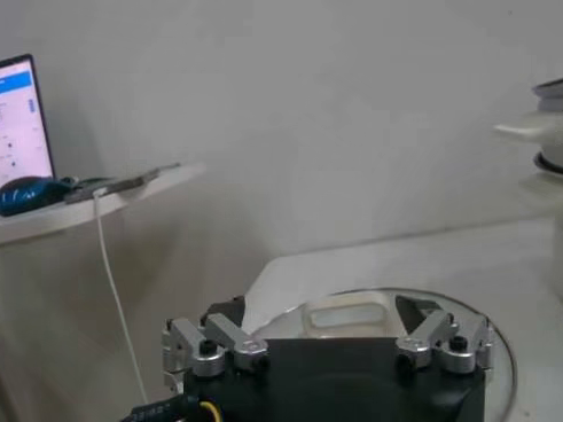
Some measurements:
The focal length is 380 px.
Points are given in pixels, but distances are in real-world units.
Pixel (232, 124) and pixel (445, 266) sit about 43.8 cm from each other.
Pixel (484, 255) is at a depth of 52.2 cm.
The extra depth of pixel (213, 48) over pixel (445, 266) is 15.3 cm.
